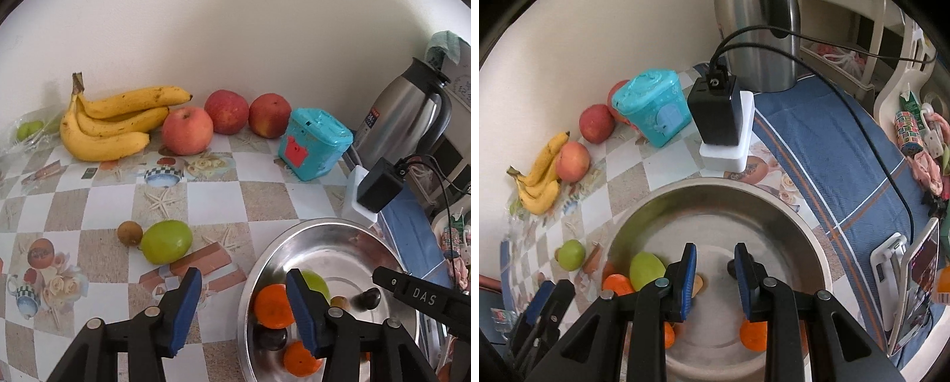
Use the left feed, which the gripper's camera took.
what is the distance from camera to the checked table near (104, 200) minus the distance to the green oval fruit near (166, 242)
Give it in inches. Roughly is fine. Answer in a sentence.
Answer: The offset in depth of the checked table near (104, 200) relative to the green oval fruit near (166, 242) is 2 in.
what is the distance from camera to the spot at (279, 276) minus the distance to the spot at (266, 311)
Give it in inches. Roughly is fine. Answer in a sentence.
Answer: The offset in depth of the spot at (279, 276) relative to the spot at (266, 311) is 2 in.
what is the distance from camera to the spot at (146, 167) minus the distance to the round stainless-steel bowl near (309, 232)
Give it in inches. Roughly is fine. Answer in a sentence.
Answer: The offset in depth of the spot at (146, 167) relative to the round stainless-steel bowl near (309, 232) is 2 in.
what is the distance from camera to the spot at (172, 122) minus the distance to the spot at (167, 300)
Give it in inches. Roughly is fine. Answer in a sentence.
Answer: The offset in depth of the spot at (172, 122) relative to the spot at (167, 300) is 7 in.
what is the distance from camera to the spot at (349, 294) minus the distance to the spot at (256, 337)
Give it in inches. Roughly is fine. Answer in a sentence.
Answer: The offset in depth of the spot at (349, 294) relative to the spot at (256, 337) is 2 in.
